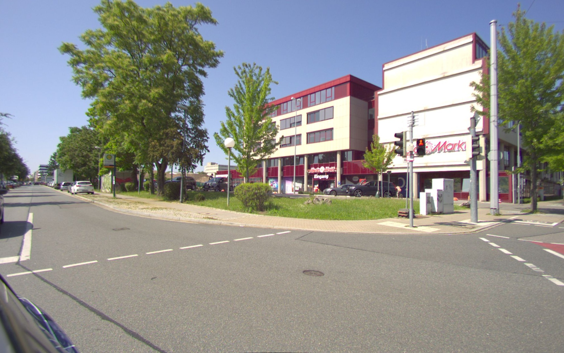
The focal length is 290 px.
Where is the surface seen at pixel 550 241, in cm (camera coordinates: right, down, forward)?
(707, 167, 760)

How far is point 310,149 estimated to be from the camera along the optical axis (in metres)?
51.9

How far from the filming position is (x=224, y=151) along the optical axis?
17007 mm

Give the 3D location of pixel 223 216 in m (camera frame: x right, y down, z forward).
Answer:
(-2.19, 1.60, 11.81)

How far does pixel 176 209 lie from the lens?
14.5 m

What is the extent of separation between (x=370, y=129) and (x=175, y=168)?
1487 inches

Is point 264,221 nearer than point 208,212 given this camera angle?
Yes

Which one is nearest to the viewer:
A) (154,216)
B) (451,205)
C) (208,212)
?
(154,216)

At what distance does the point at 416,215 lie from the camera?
12420 mm

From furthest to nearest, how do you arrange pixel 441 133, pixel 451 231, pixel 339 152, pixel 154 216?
pixel 339 152 > pixel 441 133 > pixel 154 216 > pixel 451 231

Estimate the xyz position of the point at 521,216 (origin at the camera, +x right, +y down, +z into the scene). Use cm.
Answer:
(1109, 183, 1333)

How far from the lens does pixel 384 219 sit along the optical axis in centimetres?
1099

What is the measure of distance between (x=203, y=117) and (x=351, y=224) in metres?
14.9

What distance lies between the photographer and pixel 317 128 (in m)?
50.8

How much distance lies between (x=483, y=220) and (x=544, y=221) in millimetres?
2736

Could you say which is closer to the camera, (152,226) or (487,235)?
(487,235)

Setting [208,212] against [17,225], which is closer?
[17,225]

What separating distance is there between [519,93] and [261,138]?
13.4m

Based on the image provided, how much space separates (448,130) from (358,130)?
47.5 feet

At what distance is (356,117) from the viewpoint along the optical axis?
4695cm

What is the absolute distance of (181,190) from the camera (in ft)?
61.4

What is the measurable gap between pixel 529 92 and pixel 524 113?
1118 mm

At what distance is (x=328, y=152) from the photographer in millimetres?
49561
